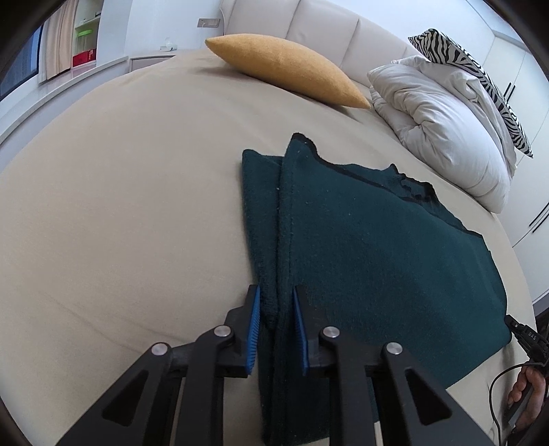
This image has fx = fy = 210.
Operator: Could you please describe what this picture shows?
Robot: A dark cloth item lies on a beige padded surface in front of black gripper fingers, with a cushion and some bedding in the background.
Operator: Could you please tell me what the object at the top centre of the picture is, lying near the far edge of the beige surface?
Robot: It is a mustard-yellow cushion.
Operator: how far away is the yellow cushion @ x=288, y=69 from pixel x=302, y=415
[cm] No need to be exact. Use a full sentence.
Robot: Pixel x=302, y=415 and the yellow cushion @ x=288, y=69 sit about 55 cm from each other.
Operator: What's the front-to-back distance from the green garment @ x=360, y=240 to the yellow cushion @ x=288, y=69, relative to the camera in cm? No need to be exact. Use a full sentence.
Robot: From the viewpoint, the yellow cushion @ x=288, y=69 is farther than the green garment @ x=360, y=240 by approximately 20 cm.
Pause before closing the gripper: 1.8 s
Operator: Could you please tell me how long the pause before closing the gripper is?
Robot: The pause before closing the gripper is 1.8 s.
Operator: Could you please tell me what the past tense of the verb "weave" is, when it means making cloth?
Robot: The past tense of "weave" is "wove".
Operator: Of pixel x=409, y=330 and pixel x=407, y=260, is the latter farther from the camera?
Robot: Yes
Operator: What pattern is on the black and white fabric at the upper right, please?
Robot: Zebra-like stripes
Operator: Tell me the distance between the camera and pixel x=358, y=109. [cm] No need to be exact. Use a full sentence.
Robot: By my estimate, pixel x=358, y=109 is 56 cm from the camera.
